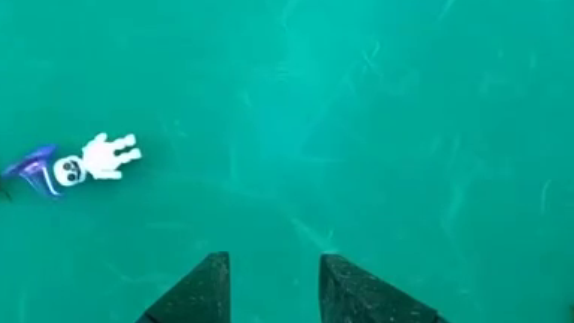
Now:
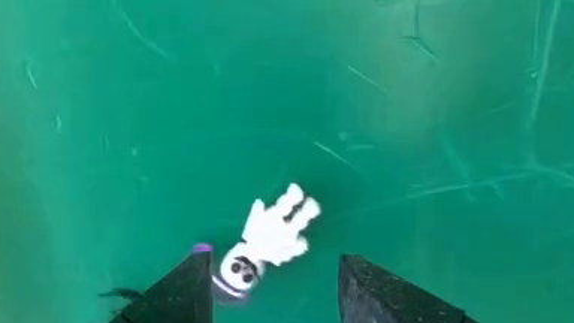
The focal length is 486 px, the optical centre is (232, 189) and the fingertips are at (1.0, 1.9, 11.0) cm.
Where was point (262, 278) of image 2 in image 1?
[81, 182]
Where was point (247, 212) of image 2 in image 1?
[91, 137]
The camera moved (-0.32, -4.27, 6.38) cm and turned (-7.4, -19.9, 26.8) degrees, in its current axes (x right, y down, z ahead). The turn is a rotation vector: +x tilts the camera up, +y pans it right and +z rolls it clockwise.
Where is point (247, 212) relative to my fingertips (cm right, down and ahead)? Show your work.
In image 1: (91, 137)
Lens distortion: small
Corrected for the turn = (91, 137) rotated by (7.4, 19.9, -26.8) degrees = (235, 107)
Parallax in y = 107 − 212 = -105 px
Pixels from centre = 107 − 189 = -82 px
Depth = (focal length × move down − pixels from centre × move ahead) / parallax = (486 × (-4.27) − (-82) × 6.38) / (-105) = (-2075.22 − (-523.16)) / (-105) = -1552.06 / (-105) = 14.8 cm
Right of the camera = (x − centre x) × depth / focal length = (247 − 232) × 14.8 / 486 = 0.5 cm
Down from the camera = (y − centre y) × depth / focal length = (212 − 189) × 14.8 / 486 = 0.7 cm
From the fingertips = (right, down, depth) − fingertips = (0.5, 0.7, 14.8) − (1.0, 1.9, 11.0) = (-0.5, -1.2, 3.8) cm
Would closing now pinch that exact spot? no
